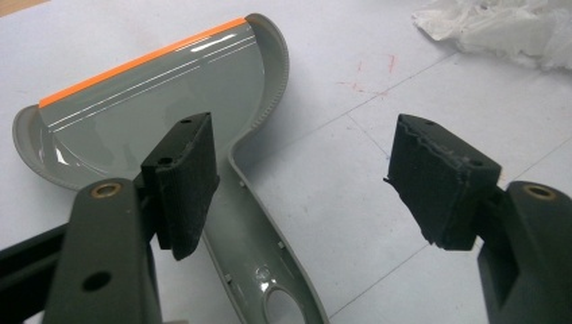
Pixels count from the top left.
The actual distance between the spot at (39, 227) and the dustpan at (154, 101) is close to 11 cm.
The dustpan at (154, 101) is at a depth of 22 cm.
Judging by eye, the spot at (39, 227) is 17 cm from the camera.
Measured from the camera, the spot at (458, 70) is 21 cm away.
The actual distance between the spot at (495, 91) and the spot at (524, 265) is close to 19 cm.
From the lens, the spot at (437, 46) is about 23 cm away.
The z-distance from the camera to the spot at (251, 84) is 22 cm.
The spot at (524, 265) is at a depth of 6 cm.
